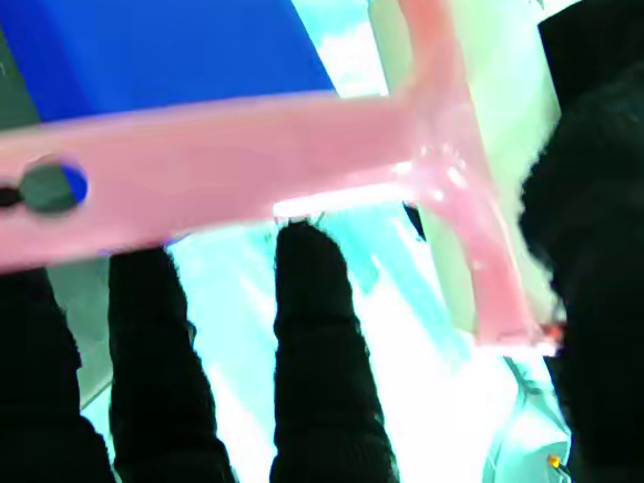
Question: distance camera the surface at (327, 32)
I need it in m. Roughly is fine. Return JSON.
Answer: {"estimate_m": 1.05}

Question: Give me the range from the camera to the surface at (144, 45). I need it in m. Roughly is fine. Return JSON.
Answer: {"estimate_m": 0.41}

Question: Kindly provide the distance between the surface at (327, 32) and the surface at (62, 122). I need it in m. Roughly is fine. Return JSON.
Answer: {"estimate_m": 0.68}

Question: Measure the surface at (174, 58) to the surface at (144, 45), straight line. I need it in m. Roughly is fine. Return JSON.
Answer: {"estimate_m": 0.02}

